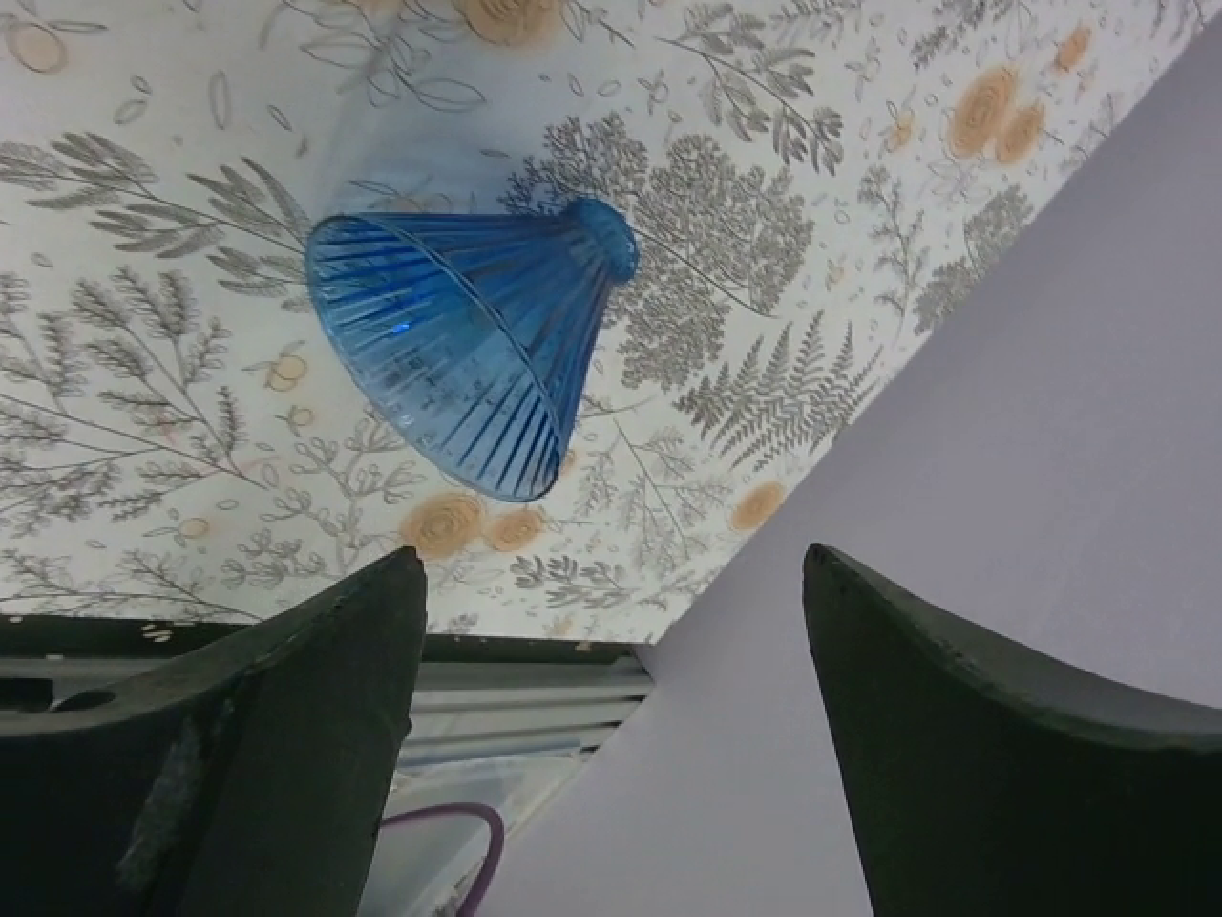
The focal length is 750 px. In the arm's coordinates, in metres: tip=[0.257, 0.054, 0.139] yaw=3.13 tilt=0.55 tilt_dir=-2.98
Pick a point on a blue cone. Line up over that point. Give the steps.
Blue cone: pixel (461, 319)
Going straight down, the gripper lands at: (391, 278)
Gap right in the picture ≈ 0.018 m
Gap up in the picture ≈ -0.019 m
Picture right, in the arm's axes = (cos(yaw), sin(yaw)) = (cos(3.13), sin(3.13)) = (-1.000, 0.012)
Picture up, in the arm's axes = (-sin(yaw), cos(yaw)) = (-0.012, -1.000)
Move = gap right · picture right + gap up · picture up = 0.018 · (-1.000, 0.012) + (-0.019) · (-0.012, -1.000) = (-0.018, 0.019) m
Target = tip + move = (0.257, 0.054) + (-0.018, 0.019) = (0.239, 0.073) m
Distance to move = √((-0.018)² + 0.019²) = 0.026 m
Lined up before moving (within 0.02 m)? 0.026 ≥ 0.02, so no
